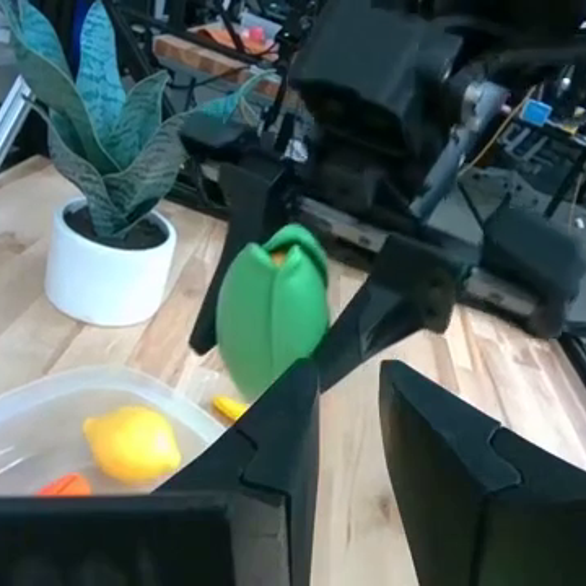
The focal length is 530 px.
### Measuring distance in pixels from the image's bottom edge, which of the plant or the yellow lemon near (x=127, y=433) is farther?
The plant

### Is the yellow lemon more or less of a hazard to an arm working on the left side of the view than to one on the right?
More

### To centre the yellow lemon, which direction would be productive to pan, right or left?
Left

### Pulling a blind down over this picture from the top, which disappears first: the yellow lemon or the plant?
The plant

